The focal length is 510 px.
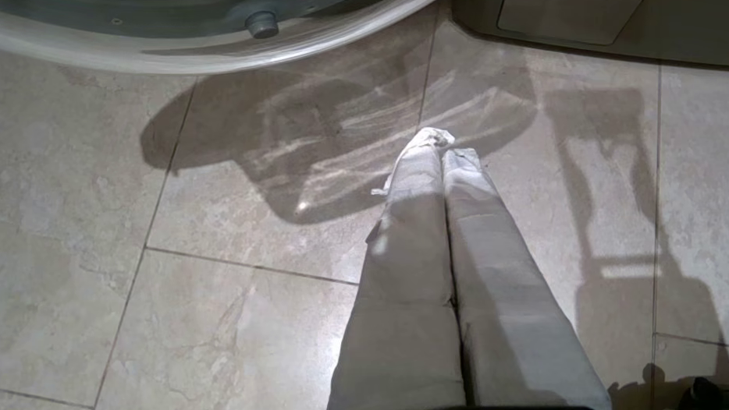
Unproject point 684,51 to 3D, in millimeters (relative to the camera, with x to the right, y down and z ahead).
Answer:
(440, -213, 668)

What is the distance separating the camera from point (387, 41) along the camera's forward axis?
0.76m

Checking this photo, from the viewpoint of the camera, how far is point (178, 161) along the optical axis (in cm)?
72.2

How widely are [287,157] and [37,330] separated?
0.39 meters

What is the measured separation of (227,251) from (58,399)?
0.27 meters

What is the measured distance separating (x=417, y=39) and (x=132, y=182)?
45.6 centimetres

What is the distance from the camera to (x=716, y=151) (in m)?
0.67

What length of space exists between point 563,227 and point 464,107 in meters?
0.21

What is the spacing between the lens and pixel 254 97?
0.74 meters

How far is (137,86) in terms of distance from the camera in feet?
2.50

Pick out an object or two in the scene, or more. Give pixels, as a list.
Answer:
- open door (205,18)

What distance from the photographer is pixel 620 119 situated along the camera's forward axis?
0.70 m

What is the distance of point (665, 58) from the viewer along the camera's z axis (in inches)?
27.10

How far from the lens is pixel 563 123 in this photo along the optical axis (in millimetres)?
701

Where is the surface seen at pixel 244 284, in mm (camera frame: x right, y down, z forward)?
(-155, 103, 671)
